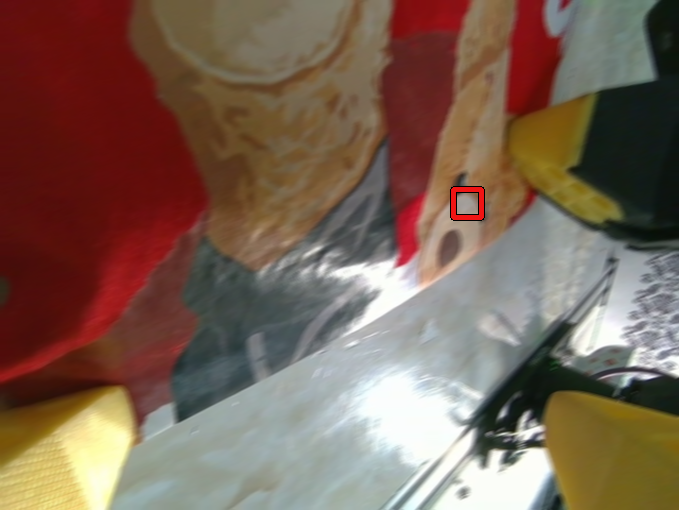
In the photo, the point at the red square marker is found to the right of the gripper.
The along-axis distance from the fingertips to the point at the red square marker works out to 10.1 centimetres.
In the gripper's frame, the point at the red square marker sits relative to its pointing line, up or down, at 1.5 centimetres up.
